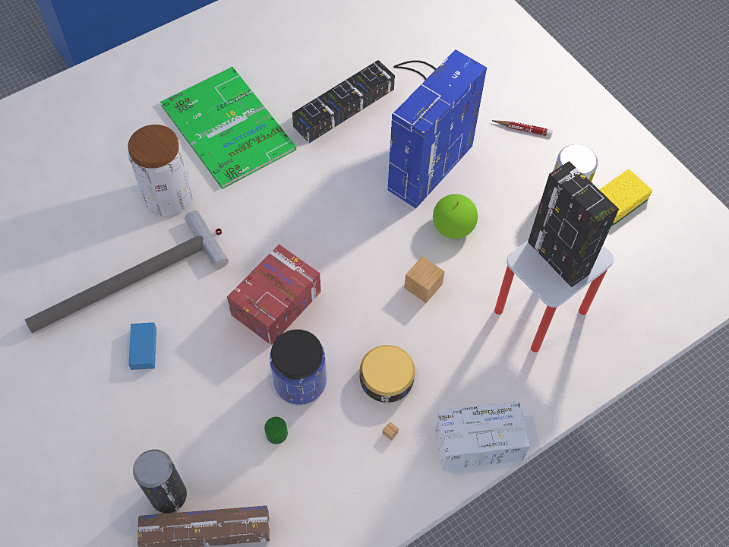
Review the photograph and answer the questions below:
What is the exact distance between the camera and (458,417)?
53.94 inches

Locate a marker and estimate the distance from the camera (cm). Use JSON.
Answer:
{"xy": [525, 128], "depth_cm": 169.9}

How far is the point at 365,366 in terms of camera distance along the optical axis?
143.9cm

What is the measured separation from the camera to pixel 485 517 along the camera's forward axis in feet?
6.927

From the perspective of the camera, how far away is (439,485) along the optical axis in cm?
138.5

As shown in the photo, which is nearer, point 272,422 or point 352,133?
point 272,422

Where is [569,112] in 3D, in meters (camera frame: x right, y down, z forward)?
(0.378, -0.298, 1.734)

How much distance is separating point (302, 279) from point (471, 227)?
0.297 m

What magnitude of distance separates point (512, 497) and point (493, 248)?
0.786 m

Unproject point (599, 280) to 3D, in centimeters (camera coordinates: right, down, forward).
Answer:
(35.7, 1.1, 142.7)

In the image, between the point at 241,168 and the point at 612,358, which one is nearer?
the point at 612,358

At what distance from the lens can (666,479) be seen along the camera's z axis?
216.0 centimetres

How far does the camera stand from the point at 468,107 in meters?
1.549

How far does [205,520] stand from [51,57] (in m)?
1.881

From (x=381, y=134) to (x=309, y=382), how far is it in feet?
1.762

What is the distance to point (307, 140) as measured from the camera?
1.691 meters

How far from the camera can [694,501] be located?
2136mm

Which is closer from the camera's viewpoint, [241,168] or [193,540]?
[193,540]
